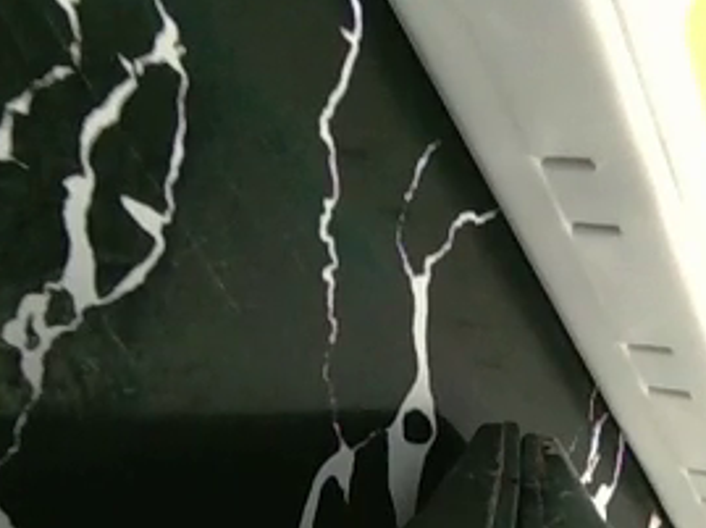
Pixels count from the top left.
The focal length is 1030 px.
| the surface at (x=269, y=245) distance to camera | 0.11 meters |
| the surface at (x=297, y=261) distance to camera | 0.12 meters |
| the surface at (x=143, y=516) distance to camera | 0.10 meters |
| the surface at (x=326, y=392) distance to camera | 0.12 meters |
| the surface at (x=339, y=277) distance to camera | 0.12 meters |
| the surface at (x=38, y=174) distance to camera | 0.09 meters |
